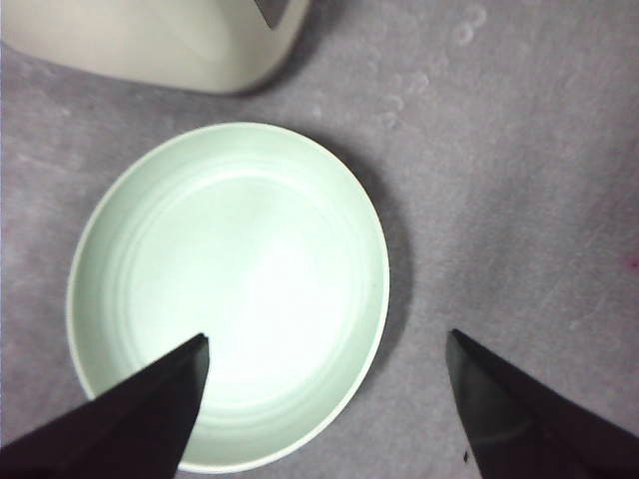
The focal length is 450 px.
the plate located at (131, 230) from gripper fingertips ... 8.6 inches
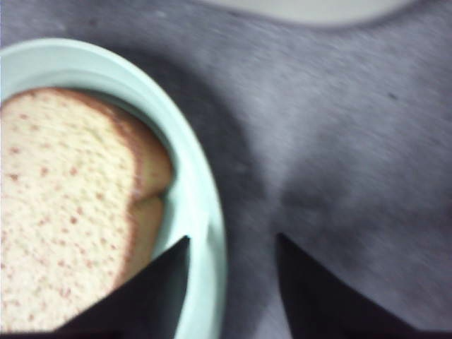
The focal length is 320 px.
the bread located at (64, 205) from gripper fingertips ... 3.1 inches
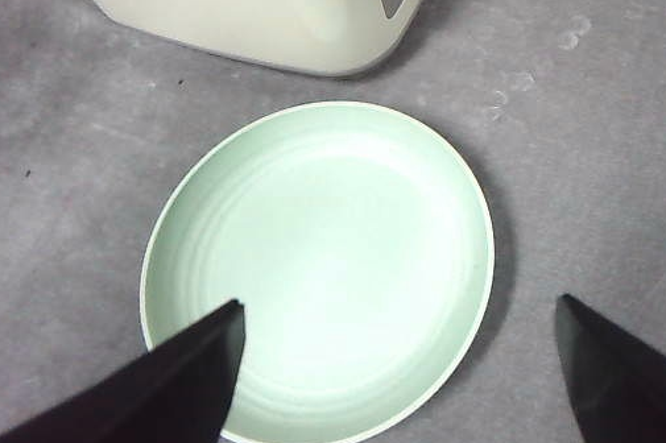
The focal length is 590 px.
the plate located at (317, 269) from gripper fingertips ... 9.2 inches
